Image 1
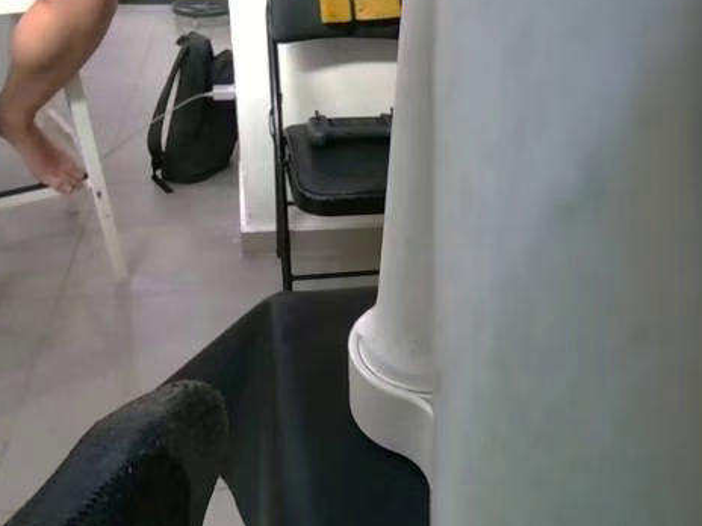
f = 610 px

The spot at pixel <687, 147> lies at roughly 112 millimetres from the camera.
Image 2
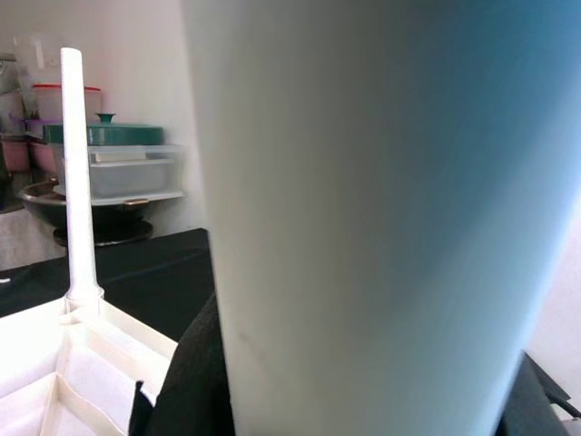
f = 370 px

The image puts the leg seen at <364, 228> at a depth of 52 millimetres.
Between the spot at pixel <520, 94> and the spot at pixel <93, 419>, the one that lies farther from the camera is the spot at pixel <93, 419>.
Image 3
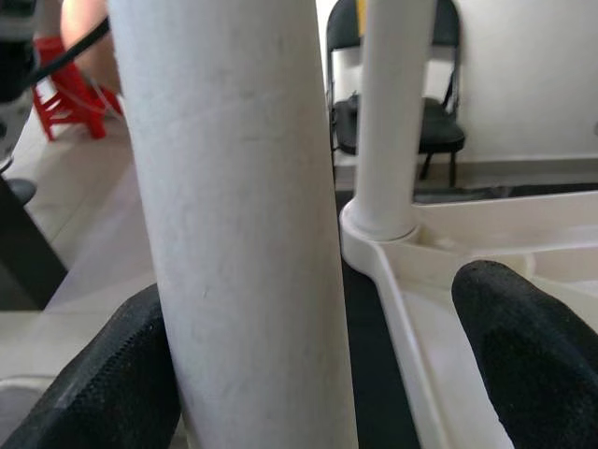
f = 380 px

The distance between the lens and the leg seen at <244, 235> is 60 millimetres.
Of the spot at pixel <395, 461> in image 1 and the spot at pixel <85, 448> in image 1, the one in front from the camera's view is the spot at pixel <85, 448> in image 1.
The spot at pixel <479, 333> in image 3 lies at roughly 82 millimetres from the camera.
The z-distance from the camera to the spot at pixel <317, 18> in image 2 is 46 millimetres.
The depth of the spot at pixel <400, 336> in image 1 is 282 millimetres.
